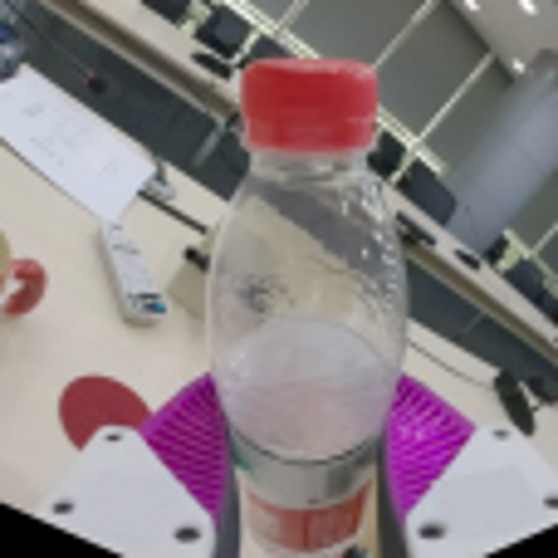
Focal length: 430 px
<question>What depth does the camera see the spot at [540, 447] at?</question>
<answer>935 mm.</answer>
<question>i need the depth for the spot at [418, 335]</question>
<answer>999 mm.</answer>
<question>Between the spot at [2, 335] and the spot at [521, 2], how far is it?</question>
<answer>4777 mm.</answer>
